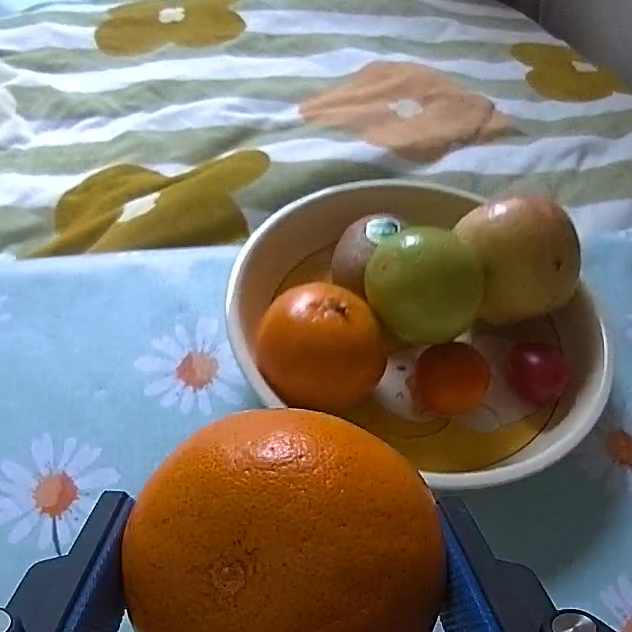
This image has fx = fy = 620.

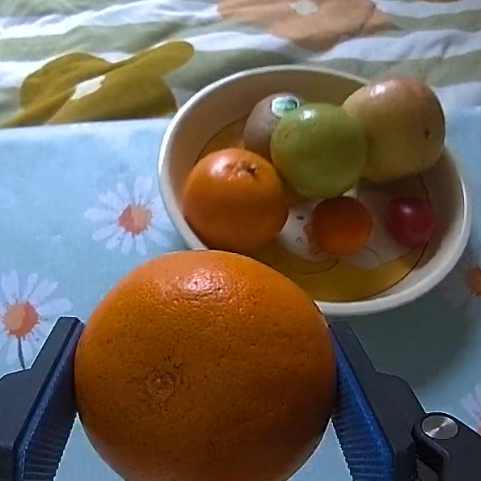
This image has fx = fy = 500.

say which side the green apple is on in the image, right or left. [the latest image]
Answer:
right
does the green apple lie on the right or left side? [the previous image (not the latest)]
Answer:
right
